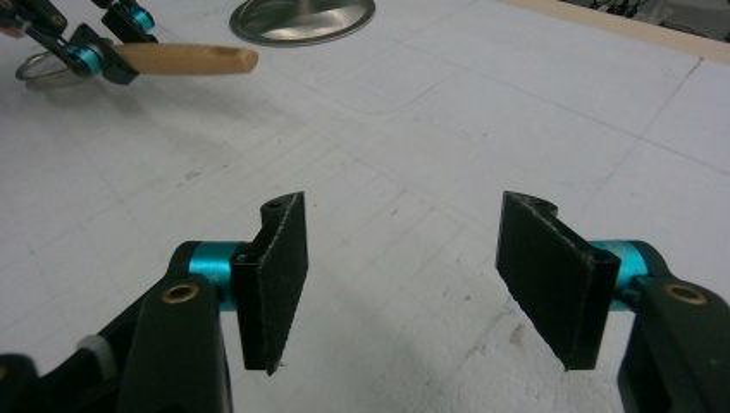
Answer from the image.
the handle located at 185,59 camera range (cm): 23.5
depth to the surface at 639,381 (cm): 6.7
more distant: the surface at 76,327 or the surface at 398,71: surface at 398,71
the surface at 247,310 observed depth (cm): 7.0
